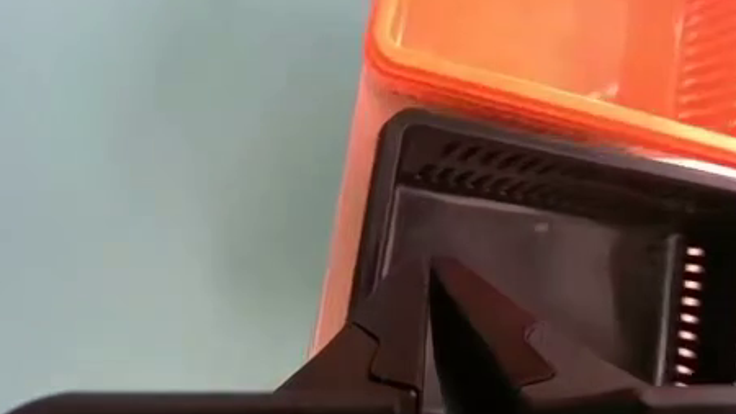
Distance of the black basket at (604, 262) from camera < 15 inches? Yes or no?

yes

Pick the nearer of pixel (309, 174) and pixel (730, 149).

pixel (730, 149)

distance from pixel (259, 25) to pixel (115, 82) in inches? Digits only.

3.9

